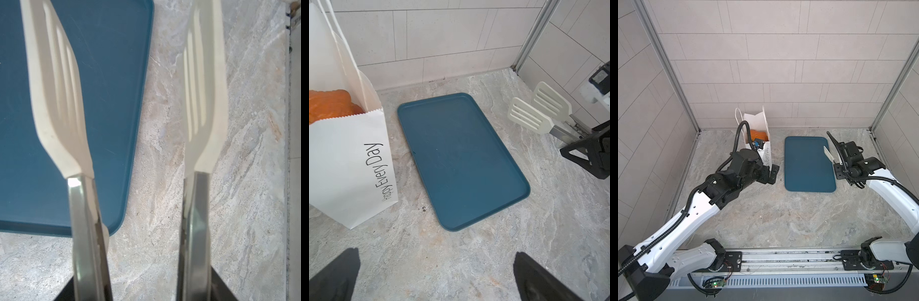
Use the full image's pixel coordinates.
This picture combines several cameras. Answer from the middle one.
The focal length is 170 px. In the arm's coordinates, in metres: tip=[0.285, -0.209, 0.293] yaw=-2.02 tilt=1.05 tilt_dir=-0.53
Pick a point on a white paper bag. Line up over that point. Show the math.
White paper bag: at (329, 161)
Where the gripper would land: (413, 271)
Error right in the image ≈ -0.103 m
Error up in the image ≈ 0.087 m
Image right, in the arm's axes = (cos(yaw), sin(yaw)) = (cos(-2.02), sin(-2.02)) = (-0.434, -0.901)
Image up, in the arm's axes = (-sin(yaw), cos(yaw)) = (0.901, -0.434)
Move = error right × image right + error up × image up = -0.103 × (-0.434, -0.901) + 0.087 × (0.901, -0.434) = (0.123, 0.055) m
Goal = tip + move = (0.285, -0.209) + (0.123, 0.055) = (0.408, -0.154) m
Length of the move = √(0.123² + 0.055²) = 0.135 m
Lined up before the move (within 0.02 m)? 0.135 ≥ 0.02, so no
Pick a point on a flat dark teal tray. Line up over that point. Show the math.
Flat dark teal tray: at (460, 161)
Where the gripper would land: (413, 271)
Error right in the image ≈ 0.110 m
Error up in the image ≈ 0.239 m
Image right, in the arm's axes = (cos(yaw), sin(yaw)) = (cos(-2.02), sin(-2.02)) = (-0.434, -0.901)
Image up, in the arm's axes = (-sin(yaw), cos(yaw)) = (0.901, -0.434)
Move = error right × image right + error up × image up = 0.110 × (-0.434, -0.901) + 0.239 × (0.901, -0.434) = (0.168, -0.203) m
Goal = tip + move = (0.285, -0.209) + (0.168, -0.203) = (0.453, -0.412) m
Length of the move = √(0.168² + (-0.203)²) = 0.264 m
Lined up before the move (within 0.02 m)? 0.264 ≥ 0.02, so no
